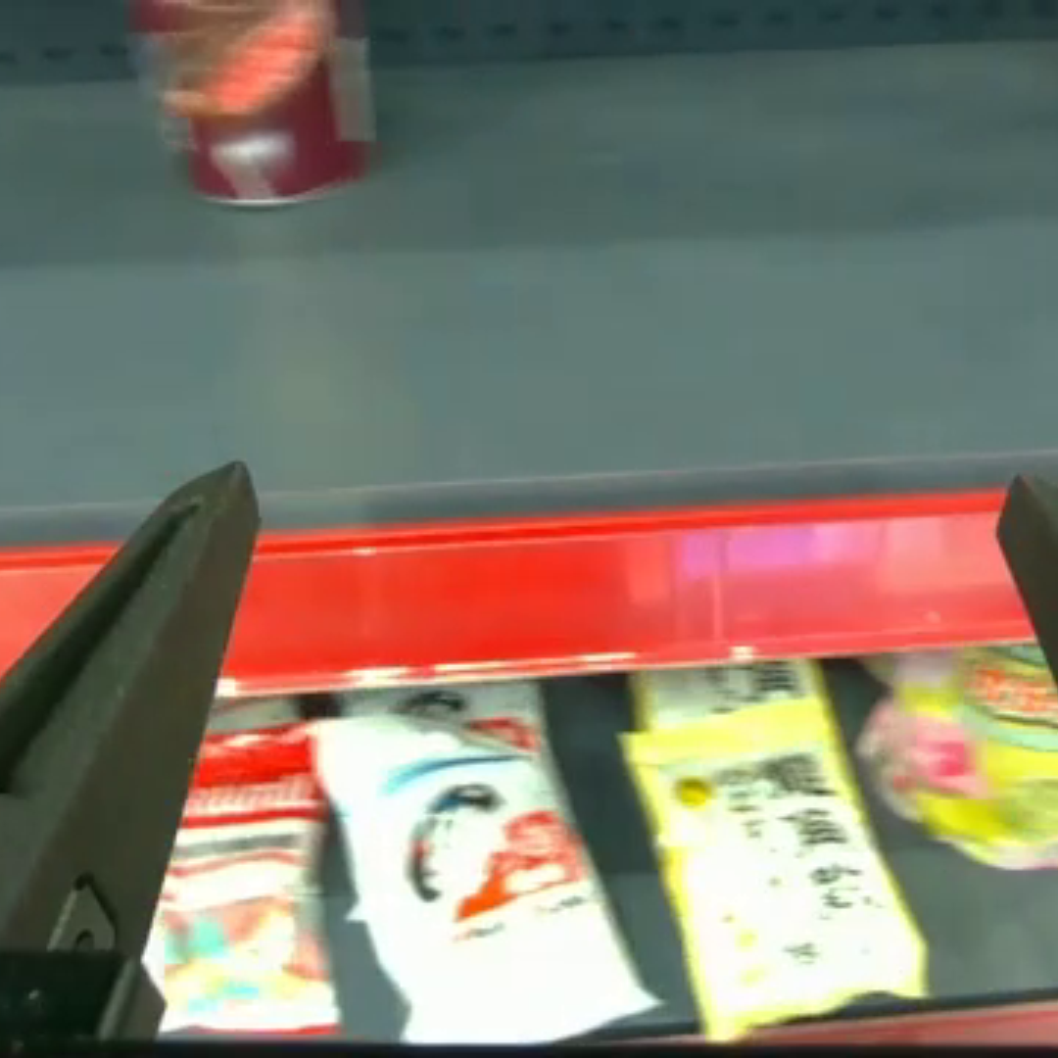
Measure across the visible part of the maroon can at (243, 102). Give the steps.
Physical size ≈ 7.2 cm
Edges: (157, 102), (368, 102)
Size in the image = 368 - 157 = 211 px
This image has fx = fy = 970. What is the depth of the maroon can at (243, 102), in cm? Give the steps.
Depth = focal length * physical size / size in the image = 970 * 7.2 / 211 = 33.1 cm
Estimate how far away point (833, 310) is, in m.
0.286
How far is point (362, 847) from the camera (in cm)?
54.4
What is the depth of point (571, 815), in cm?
60.7
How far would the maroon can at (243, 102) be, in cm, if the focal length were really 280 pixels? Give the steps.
Depth = focal length * physical size / size in the image = 280 * 7.2 / 211 = 9.6 cm
